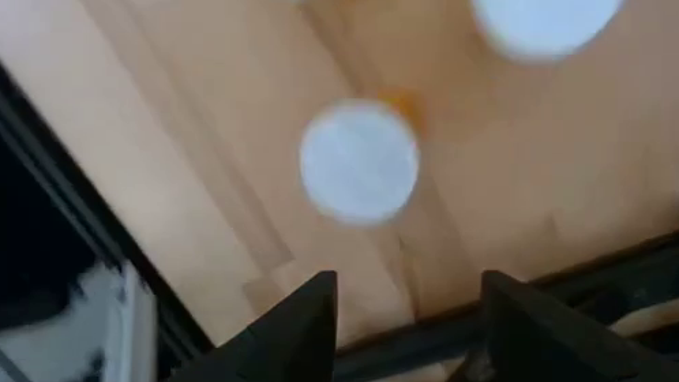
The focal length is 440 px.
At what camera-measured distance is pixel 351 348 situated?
267mm

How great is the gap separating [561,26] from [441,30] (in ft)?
0.250

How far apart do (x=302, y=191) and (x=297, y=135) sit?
1.18 inches

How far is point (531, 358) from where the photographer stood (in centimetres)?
7.7

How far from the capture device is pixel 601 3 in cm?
12.1

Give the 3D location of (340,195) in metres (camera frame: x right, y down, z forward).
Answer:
(0.001, 0.002, 0.155)

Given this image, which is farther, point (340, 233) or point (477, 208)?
point (340, 233)

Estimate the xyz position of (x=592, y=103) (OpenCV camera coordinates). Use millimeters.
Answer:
(112, -39, 189)

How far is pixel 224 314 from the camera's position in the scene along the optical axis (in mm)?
282

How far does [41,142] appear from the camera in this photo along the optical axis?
0.866ft

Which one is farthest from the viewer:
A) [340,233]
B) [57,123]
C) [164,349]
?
[164,349]

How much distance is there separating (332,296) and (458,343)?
167 millimetres

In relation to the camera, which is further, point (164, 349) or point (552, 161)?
point (164, 349)

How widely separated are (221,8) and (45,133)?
0.132 m

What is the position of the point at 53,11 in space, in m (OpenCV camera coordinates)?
(-0.144, -0.091, 0.241)

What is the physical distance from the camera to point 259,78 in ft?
0.735

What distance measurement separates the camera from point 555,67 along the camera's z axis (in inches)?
7.42

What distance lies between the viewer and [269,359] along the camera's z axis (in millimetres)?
62

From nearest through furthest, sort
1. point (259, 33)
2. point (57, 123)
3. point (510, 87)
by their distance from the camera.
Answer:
point (510, 87) → point (259, 33) → point (57, 123)

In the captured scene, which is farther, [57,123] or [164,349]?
[164,349]

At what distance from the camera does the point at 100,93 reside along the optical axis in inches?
9.84

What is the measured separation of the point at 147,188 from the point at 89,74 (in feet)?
0.218

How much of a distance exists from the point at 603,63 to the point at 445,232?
0.105 metres
